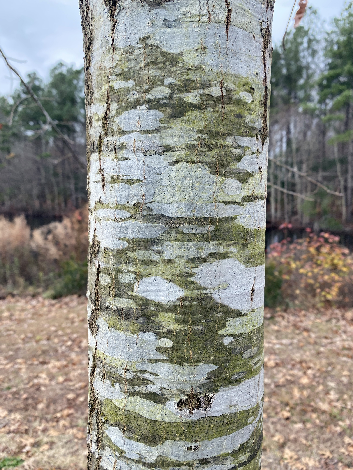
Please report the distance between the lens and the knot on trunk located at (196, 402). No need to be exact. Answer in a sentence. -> The distance from the camera to the knot on trunk located at (196, 402) is 15 in.
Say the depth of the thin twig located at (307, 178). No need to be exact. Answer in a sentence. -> Measured from the camera, the thin twig located at (307, 178) is 35 in away.
